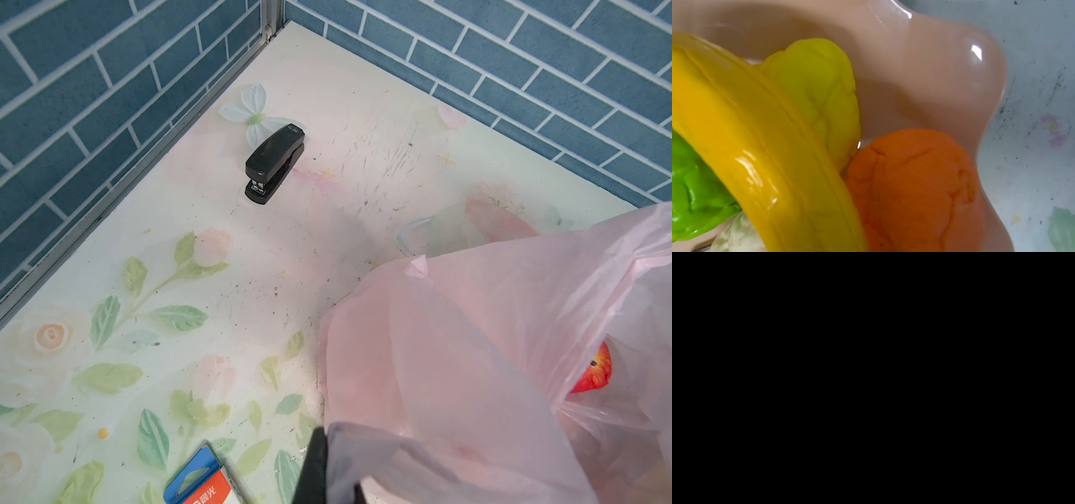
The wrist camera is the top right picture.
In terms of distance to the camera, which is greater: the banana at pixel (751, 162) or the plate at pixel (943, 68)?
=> the plate
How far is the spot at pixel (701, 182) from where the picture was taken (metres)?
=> 0.083 m
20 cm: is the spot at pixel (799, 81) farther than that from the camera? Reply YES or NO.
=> NO
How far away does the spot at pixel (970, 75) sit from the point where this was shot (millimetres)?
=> 124 mm
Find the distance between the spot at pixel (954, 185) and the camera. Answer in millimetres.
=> 91 mm
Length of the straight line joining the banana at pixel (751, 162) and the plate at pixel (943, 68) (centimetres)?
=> 10.4 cm
